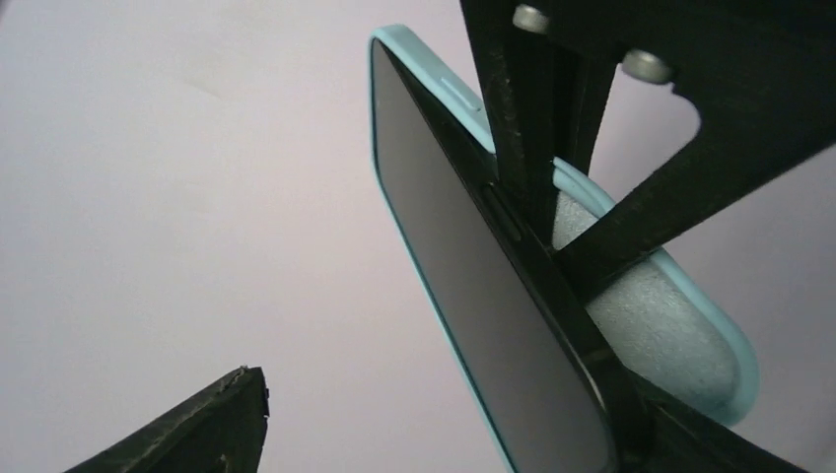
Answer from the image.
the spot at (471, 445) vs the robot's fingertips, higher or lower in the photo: lower
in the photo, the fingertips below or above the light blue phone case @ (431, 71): below
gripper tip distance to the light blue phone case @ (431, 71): 3.3 inches
